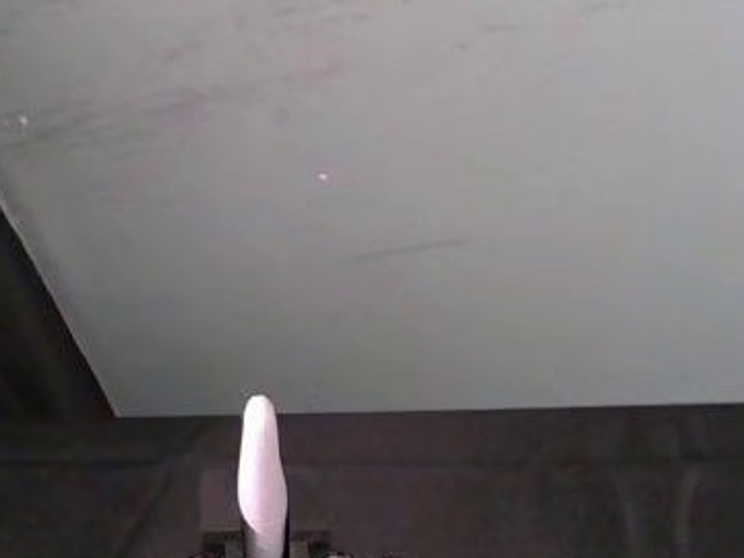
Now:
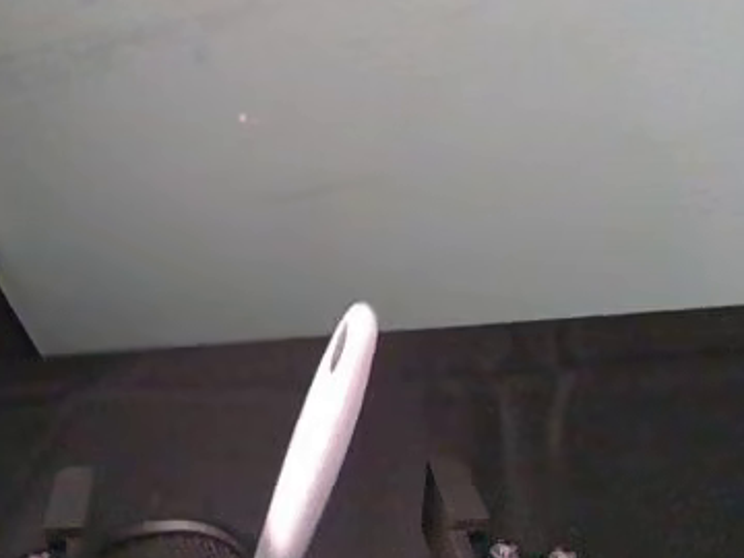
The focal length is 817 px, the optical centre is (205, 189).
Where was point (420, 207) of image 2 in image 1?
[505, 269]
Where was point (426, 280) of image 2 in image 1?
[510, 342]
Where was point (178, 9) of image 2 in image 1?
[261, 69]
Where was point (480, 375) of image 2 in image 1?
[594, 462]
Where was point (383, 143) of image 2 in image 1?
[467, 205]
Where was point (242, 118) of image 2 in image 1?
[323, 177]
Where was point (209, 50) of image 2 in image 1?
[292, 110]
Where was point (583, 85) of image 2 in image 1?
[679, 150]
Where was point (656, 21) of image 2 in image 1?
out of view
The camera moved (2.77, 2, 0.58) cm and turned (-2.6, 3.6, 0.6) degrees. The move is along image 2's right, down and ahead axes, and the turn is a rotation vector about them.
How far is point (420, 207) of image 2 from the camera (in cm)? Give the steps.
In image 1: (505, 269)
Lens distortion: small
With the camera's turn undone = (505, 269) rotated by (2.6, -3.6, -0.6) degrees = (448, 228)
Shift in x = 448 − 420 = 28 px
Pixels from centre = 448 − 205 = 243 px
Depth = (focal length × move right − pixels from centre × move ahead) ÷ shift = (817 × 2.77 − 243 × 0.58) ÷ 28 = (2263.09 − 140.94) ÷ 28 = 2122.15 ÷ 28 = 75.8 cm
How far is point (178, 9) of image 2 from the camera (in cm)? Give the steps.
In image 1: (261, 69)
Lens distortion: small
With the camera's turn undone = (261, 69) rotated by (2.6, -3.6, -0.6) degrees = (208, 31)
Shift in x = 208 − 178 = 30 px
Pixels from centre = 208 − 205 = 3 px
Depth = (focal length × move right − pixels from centre × move ahead) ÷ shift = (817 × 2.77 − 3 × 0.58) ÷ 30 = (2263.09 − 1.74) ÷ 30 = 2261.35 ÷ 30 = 75.4 cm
